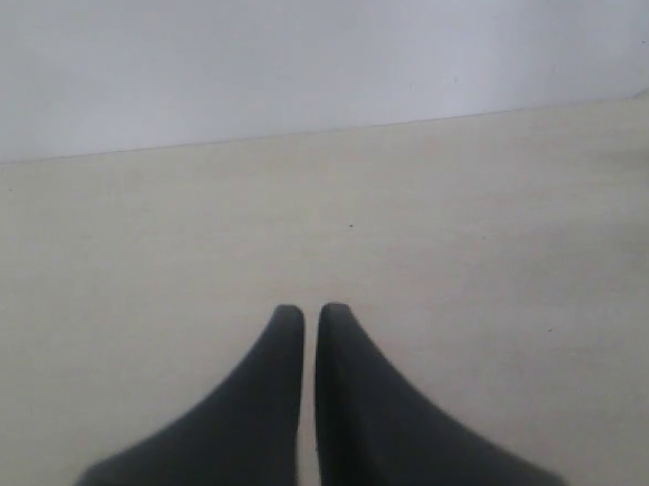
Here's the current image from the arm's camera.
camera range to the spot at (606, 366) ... 13.3 inches
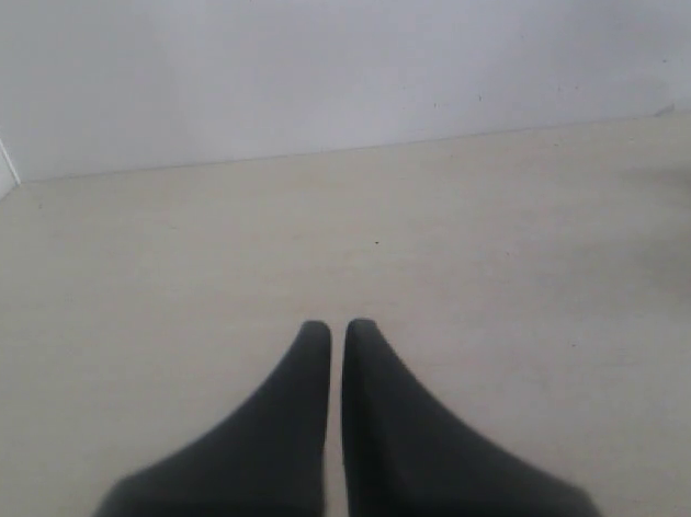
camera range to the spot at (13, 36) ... 21.8 inches
